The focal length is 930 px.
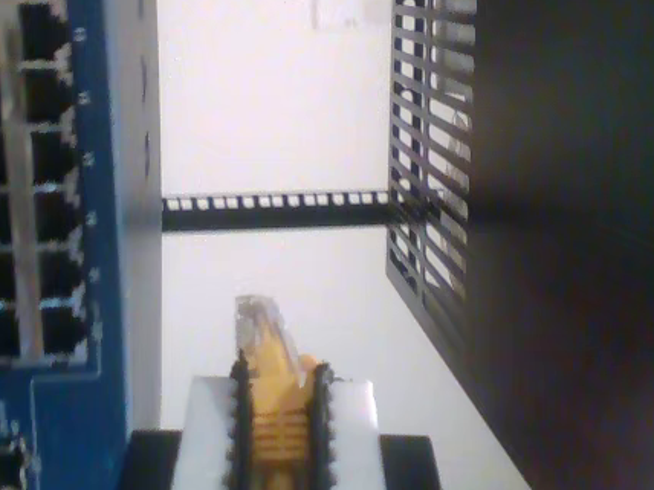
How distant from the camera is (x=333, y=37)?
7.749 feet

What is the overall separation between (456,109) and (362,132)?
1.840 meters

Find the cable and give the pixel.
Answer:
(277, 391)

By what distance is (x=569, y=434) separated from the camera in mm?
348

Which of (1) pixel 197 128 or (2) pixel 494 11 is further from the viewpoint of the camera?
(1) pixel 197 128

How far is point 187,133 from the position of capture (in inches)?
89.69

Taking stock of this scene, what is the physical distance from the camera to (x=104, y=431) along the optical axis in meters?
0.229

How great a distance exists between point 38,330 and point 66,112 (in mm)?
53

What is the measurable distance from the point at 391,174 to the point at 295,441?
0.513 meters

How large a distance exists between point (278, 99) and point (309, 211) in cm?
142.9

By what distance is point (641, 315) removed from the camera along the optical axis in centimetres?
29.0

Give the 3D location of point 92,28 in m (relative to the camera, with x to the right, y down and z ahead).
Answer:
(-0.052, -0.048, 0.202)

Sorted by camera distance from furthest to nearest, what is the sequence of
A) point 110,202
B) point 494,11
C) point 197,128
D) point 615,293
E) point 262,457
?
1. point 197,128
2. point 494,11
3. point 615,293
4. point 110,202
5. point 262,457

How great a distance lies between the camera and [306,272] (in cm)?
244.0

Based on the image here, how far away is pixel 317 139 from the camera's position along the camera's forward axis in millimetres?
2293

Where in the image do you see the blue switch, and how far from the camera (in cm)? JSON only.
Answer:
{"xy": [22, 185], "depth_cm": 20.9}

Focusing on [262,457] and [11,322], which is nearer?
[262,457]

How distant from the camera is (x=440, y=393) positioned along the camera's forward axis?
271.3 cm

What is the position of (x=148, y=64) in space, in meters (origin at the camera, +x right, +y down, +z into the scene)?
(-0.067, -0.068, 0.344)
